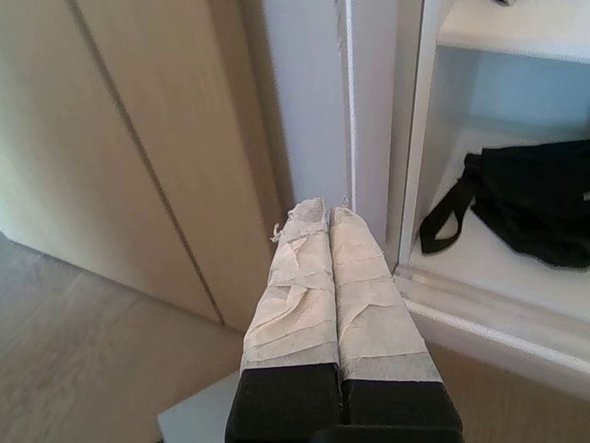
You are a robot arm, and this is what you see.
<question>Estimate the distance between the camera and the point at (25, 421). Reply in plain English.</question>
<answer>The camera is 31.9 in from the point at (25, 421).</answer>
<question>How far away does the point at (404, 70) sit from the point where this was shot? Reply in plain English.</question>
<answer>Somewhere near 21.1 in.</answer>
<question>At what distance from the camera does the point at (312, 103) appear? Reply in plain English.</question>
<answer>Somewhere near 20.1 in.</answer>
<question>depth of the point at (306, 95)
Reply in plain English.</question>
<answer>20.0 in, roughly.</answer>
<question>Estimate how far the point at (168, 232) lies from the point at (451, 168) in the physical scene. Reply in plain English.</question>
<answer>I get 24.9 in.</answer>
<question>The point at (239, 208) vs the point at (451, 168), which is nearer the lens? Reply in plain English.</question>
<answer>It's the point at (239, 208).</answer>
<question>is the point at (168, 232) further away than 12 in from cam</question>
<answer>yes</answer>
